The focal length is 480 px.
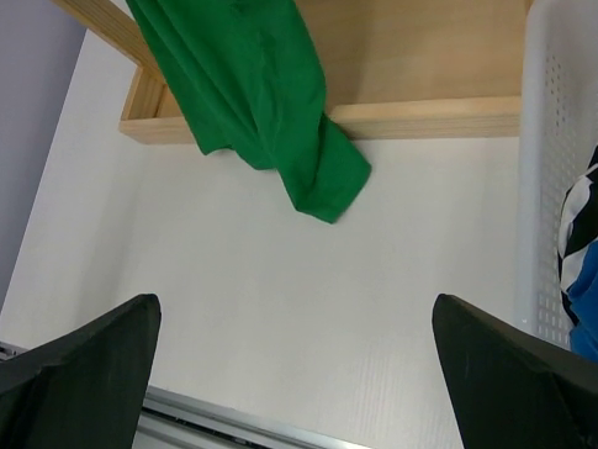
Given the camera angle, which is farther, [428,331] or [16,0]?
[16,0]

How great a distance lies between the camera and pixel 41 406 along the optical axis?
8.0 centimetres

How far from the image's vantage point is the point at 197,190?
655mm

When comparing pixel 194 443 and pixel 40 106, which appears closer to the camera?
pixel 194 443

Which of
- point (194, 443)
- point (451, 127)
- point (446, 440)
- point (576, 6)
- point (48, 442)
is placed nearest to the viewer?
point (48, 442)

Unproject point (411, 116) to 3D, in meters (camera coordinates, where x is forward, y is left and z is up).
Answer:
(0.470, -0.109, 0.104)

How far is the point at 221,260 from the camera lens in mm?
599

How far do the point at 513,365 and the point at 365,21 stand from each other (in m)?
0.566

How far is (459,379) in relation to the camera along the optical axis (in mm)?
124

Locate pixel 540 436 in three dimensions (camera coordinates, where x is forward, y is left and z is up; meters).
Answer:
(0.082, -0.042, -0.037)

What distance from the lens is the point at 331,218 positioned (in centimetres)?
52.9

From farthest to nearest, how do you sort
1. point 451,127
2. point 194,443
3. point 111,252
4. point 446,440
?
point 111,252 → point 194,443 → point 451,127 → point 446,440

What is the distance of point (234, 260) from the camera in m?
0.588

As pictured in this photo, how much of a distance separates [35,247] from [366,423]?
64.8 cm

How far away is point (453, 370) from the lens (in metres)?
0.130

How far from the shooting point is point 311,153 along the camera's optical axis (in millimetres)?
519

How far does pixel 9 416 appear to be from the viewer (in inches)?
2.82

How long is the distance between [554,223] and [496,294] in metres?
0.099

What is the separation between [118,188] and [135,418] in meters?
0.670

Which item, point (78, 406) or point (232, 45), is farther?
point (232, 45)

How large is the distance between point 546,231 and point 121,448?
1.042 feet

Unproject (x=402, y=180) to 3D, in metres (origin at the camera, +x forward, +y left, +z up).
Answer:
(0.505, -0.108, 0.045)

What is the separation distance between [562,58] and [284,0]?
231 millimetres
